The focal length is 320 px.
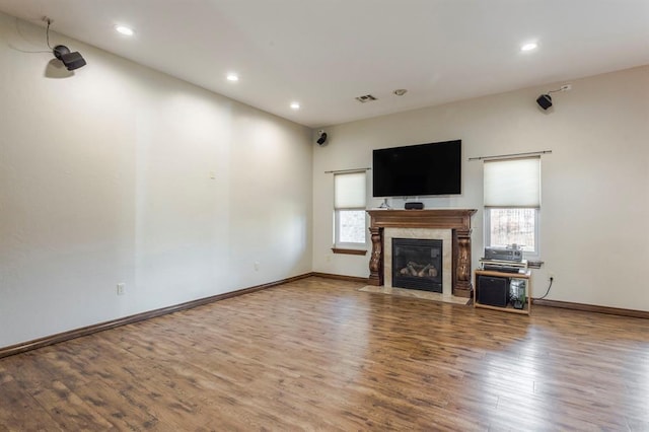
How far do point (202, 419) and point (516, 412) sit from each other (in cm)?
189

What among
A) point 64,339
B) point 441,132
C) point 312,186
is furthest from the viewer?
point 312,186

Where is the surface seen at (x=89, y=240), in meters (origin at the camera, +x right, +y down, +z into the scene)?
(-2.44, 0.26, 3.33)

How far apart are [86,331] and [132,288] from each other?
58cm

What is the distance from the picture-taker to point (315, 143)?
6.54 meters

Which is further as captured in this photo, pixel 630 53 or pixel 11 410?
pixel 630 53

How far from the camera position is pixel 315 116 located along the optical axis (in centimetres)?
573

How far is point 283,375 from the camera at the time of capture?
241 cm

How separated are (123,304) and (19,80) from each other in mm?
2373

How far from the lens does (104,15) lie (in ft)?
9.37

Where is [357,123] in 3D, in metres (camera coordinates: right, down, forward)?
(0.62, -1.74, 6.01)

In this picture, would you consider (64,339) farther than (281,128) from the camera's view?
No

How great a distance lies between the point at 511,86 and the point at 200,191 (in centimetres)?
453

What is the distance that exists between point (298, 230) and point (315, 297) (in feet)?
5.65

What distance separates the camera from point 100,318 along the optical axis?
339 cm

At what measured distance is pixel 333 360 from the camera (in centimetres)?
266

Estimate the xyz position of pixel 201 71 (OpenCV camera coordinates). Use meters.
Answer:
(-1.52, -1.78, 3.95)

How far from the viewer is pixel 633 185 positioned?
3.88m

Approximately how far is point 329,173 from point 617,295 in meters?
4.63

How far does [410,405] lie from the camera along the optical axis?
2020 mm

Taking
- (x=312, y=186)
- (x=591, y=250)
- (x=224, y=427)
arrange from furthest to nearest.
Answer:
1. (x=312, y=186)
2. (x=591, y=250)
3. (x=224, y=427)

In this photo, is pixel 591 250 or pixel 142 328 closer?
pixel 142 328

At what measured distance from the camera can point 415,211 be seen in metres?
5.04
